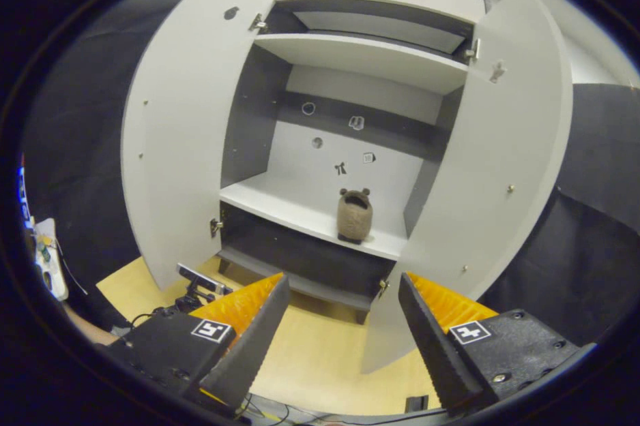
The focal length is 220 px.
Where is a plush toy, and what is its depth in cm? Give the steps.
Position in the image: (353, 209)
Edges: (337, 216), (372, 216)
Apparent size = 372 − 337 = 35 px
True size ≈ 7.0 cm
Depth = focal length × true size ÷ apparent size = 220 × 7.0 ÷ 35 = 44.0 cm
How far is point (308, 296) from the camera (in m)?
0.61
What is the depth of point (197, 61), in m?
0.25
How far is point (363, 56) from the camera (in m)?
0.41
